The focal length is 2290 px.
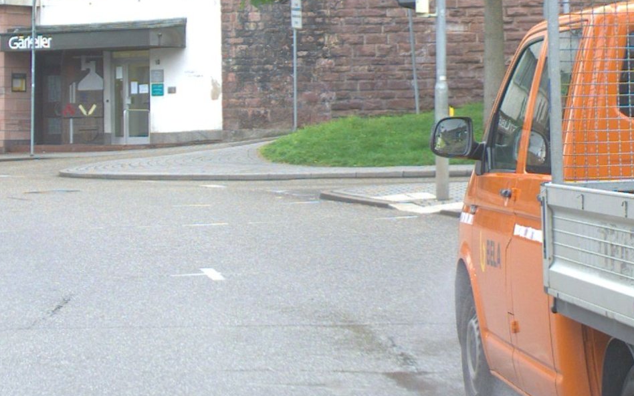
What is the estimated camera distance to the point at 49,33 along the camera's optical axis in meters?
53.0

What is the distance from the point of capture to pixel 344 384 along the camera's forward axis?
12153mm

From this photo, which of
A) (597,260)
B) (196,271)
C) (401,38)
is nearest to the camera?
(597,260)

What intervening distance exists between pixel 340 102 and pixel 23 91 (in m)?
9.41

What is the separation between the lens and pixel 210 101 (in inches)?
2202

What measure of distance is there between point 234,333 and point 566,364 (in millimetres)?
6360

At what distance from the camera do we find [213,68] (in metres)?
55.9

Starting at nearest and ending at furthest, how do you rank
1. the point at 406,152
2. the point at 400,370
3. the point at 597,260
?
the point at 597,260 < the point at 400,370 < the point at 406,152

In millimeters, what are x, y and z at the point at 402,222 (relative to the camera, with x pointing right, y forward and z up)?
(917, 24532, -255)

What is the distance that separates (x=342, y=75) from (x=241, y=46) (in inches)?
115

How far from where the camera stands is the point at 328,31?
5387cm

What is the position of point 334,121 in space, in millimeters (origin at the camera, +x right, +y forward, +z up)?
(338, 44309, 1466)

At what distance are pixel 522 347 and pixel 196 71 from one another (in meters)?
46.6

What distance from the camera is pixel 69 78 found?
5951cm

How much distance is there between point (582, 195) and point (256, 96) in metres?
46.3

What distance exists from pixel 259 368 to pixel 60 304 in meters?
4.22

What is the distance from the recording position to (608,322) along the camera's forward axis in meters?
7.85

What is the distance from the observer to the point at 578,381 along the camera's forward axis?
860 cm

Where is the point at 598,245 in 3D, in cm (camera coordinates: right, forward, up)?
(98, 802, -16)

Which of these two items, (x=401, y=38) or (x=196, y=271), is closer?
(x=196, y=271)

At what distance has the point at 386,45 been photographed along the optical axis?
176 feet

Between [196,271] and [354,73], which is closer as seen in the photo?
[196,271]
